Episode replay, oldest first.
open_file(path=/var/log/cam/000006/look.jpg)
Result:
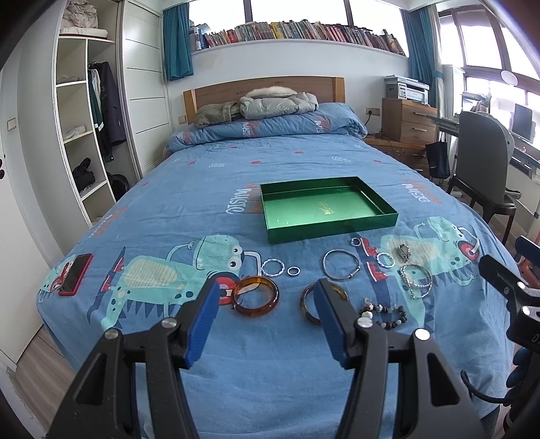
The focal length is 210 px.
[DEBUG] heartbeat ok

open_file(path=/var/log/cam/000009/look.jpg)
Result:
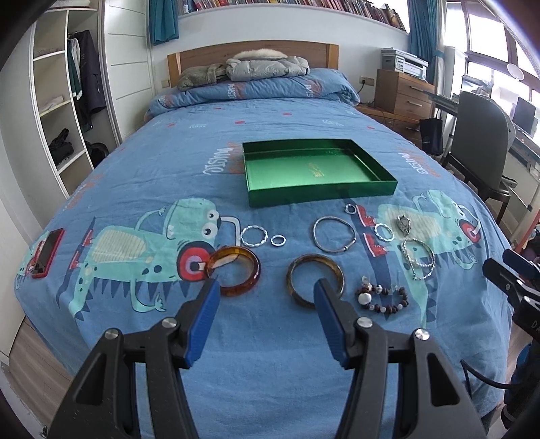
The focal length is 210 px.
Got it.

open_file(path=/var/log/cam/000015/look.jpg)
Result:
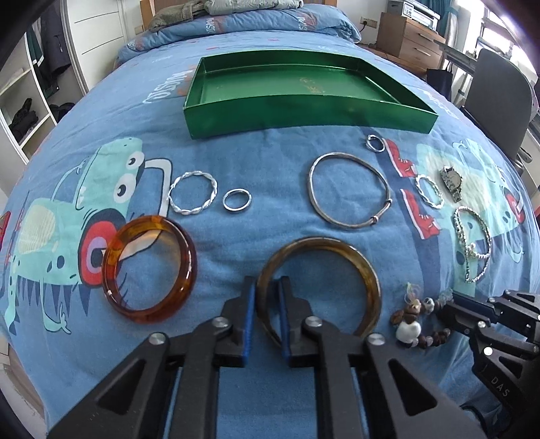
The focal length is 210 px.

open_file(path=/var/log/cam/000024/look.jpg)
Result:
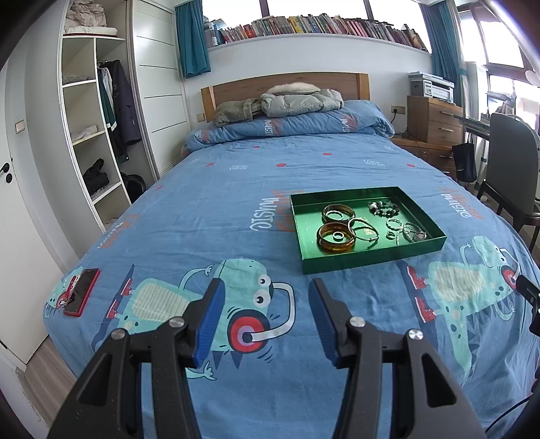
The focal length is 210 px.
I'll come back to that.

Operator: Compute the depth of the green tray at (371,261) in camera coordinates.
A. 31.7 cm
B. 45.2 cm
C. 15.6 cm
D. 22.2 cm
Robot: A.
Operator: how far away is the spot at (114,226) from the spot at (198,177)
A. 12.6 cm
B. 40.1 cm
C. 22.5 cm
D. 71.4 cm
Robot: B.
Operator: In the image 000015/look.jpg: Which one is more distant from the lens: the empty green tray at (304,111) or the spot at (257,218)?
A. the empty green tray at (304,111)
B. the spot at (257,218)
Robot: A.
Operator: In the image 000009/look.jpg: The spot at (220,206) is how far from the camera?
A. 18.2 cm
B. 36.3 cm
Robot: B.
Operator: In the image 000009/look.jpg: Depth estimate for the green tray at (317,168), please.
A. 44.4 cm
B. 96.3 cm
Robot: A.
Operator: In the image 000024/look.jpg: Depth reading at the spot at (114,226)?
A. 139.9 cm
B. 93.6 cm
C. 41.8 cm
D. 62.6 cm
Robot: D.
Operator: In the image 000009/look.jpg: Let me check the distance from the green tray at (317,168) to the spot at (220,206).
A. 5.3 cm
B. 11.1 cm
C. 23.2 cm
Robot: C.
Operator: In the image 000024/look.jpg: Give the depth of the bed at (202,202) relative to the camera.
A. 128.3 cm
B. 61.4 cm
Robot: B.
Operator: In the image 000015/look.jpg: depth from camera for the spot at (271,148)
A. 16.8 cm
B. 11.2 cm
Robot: A.
